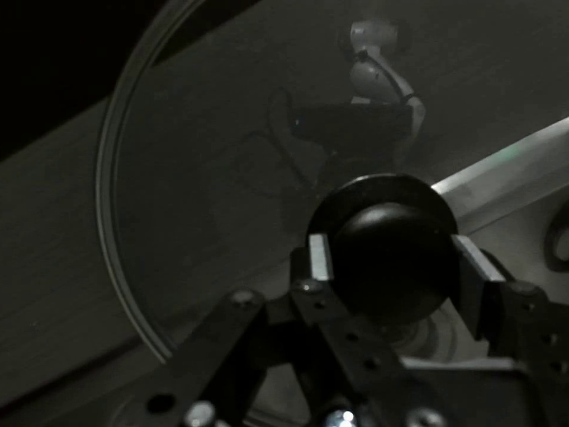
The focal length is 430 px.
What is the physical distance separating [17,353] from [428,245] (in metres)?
0.247

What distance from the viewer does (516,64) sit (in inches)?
7.96

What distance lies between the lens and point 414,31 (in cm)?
19.9

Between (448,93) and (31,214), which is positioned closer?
(448,93)

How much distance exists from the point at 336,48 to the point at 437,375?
15.7cm

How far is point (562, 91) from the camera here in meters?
0.206

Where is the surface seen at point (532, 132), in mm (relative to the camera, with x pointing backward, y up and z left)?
(-213, 41, -125)

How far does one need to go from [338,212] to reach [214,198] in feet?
0.279

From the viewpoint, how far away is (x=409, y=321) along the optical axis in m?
0.159

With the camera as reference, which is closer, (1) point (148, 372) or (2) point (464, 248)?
(2) point (464, 248)

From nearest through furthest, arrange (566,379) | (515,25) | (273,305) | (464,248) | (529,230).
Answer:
(566,379)
(273,305)
(464,248)
(515,25)
(529,230)

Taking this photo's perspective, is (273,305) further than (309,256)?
No

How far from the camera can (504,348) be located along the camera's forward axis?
0.364 feet

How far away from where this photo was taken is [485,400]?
3.37 inches

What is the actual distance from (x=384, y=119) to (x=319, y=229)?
77 mm

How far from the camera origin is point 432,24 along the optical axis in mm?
198

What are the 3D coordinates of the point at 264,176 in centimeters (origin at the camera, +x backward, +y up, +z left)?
(-22.3, 1.9, 1.0)

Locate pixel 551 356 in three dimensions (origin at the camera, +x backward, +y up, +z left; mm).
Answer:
(-88, -30, -56)

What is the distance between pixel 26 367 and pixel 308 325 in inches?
9.24

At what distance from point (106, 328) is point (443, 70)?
230 millimetres

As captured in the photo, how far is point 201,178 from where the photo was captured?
0.225 meters

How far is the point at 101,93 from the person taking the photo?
0.218 m

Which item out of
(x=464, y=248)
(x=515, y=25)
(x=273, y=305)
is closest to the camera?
(x=273, y=305)
